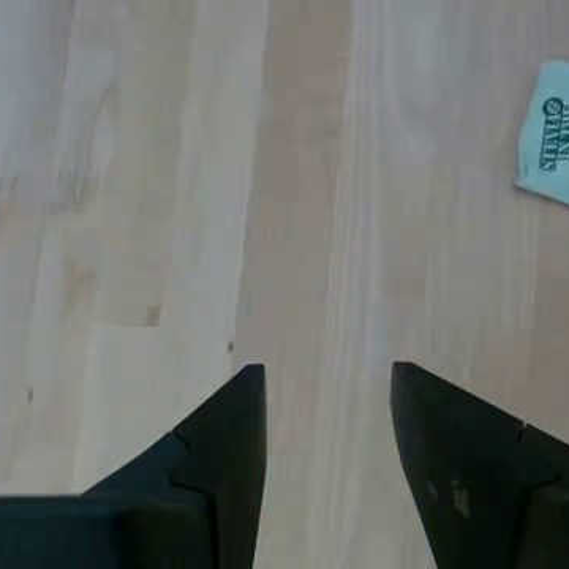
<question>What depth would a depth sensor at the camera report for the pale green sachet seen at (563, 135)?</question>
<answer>8.7 in</answer>
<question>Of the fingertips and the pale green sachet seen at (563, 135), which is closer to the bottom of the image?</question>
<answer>the fingertips</answer>
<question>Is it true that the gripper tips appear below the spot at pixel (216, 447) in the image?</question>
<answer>no</answer>
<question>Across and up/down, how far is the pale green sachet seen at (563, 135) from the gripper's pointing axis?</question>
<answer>right by 4.5 in, then up by 1.7 in</answer>
